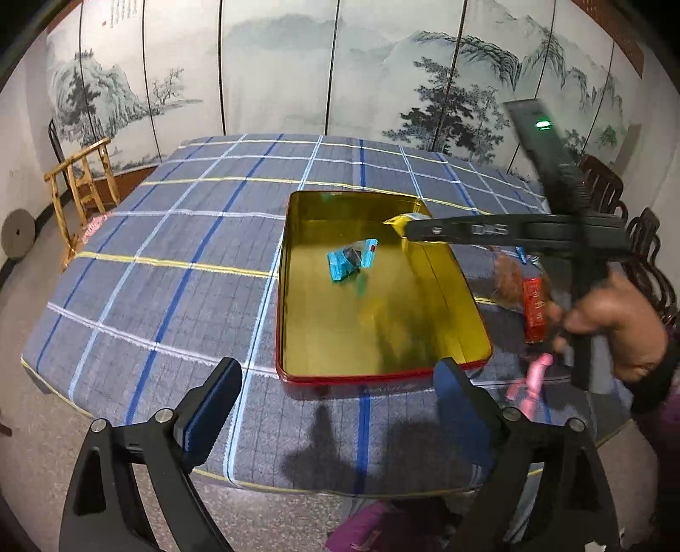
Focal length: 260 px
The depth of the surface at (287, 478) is 158 millimeters.
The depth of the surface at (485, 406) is 74 millimeters.
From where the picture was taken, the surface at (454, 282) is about 254 millimeters away.
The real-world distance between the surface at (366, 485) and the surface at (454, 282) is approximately 210 millimeters.
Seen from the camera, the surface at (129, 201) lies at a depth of 372 millimeters.
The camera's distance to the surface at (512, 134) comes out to 927 millimeters.
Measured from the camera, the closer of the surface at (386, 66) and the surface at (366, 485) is the surface at (366, 485).
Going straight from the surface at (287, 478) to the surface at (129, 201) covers 532 millimeters.
